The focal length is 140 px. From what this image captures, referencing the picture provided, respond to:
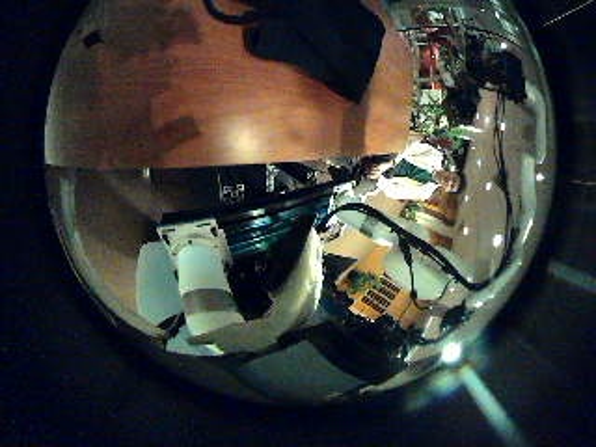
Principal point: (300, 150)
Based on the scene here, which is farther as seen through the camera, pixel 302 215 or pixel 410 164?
pixel 410 164

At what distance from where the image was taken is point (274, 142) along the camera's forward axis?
23.3 centimetres

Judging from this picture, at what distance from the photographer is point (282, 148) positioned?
0.24m

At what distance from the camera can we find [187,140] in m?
0.15

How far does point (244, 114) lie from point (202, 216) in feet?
0.73

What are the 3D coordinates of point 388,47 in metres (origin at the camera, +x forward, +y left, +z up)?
(0.408, -0.344, 0.403)

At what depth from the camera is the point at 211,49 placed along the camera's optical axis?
0.14 meters

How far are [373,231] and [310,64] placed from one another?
0.43m

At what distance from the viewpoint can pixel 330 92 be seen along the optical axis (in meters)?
0.28

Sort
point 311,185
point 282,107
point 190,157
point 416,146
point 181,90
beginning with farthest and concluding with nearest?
1. point 416,146
2. point 311,185
3. point 282,107
4. point 190,157
5. point 181,90

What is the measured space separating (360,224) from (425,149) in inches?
40.58

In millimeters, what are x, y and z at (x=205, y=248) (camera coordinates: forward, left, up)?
(209, 189, -196)

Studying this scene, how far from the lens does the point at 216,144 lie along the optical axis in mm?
179

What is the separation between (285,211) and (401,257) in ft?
0.98

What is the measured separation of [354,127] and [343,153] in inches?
3.06

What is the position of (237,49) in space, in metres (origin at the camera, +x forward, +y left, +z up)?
(0.162, 0.089, 0.144)

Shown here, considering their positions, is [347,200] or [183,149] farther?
[347,200]

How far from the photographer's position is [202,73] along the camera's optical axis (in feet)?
0.47

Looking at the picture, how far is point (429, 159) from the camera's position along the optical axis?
87.1cm

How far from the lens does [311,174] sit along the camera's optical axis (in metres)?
0.44

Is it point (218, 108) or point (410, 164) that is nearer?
point (218, 108)

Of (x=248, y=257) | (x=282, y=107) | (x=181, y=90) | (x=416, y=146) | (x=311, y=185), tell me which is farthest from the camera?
(x=416, y=146)

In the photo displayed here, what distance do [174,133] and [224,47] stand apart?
13.3 cm
